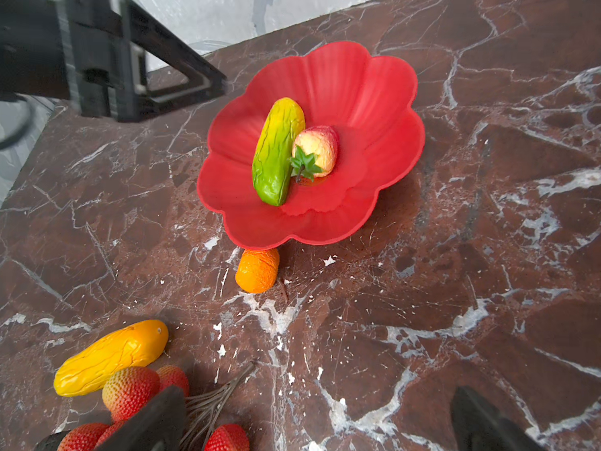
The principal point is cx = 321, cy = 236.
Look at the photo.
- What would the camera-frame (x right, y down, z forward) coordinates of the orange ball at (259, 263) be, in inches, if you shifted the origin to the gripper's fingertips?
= (-2.0, -1.3, 6.4)
